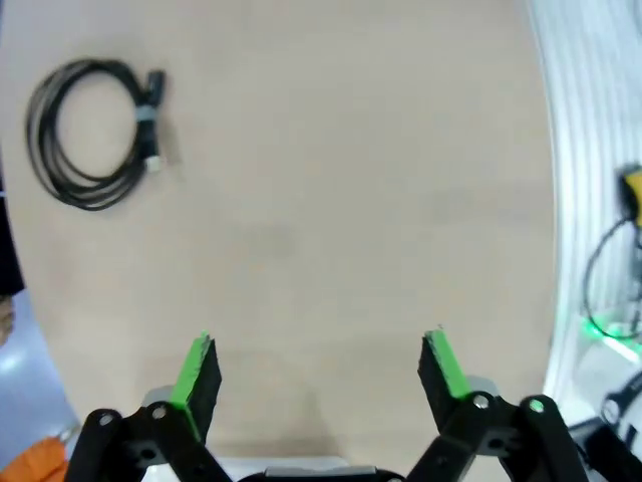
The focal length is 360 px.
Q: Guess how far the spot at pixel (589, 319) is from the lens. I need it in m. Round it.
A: 0.47 m.
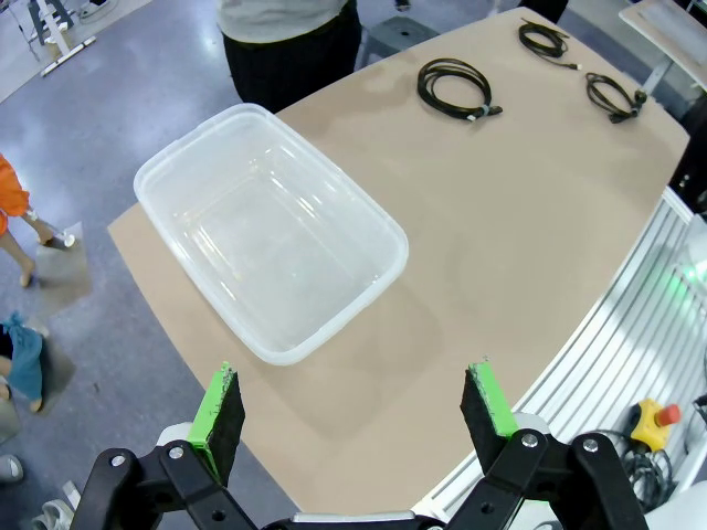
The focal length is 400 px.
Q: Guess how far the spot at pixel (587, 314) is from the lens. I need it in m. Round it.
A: 0.53 m.
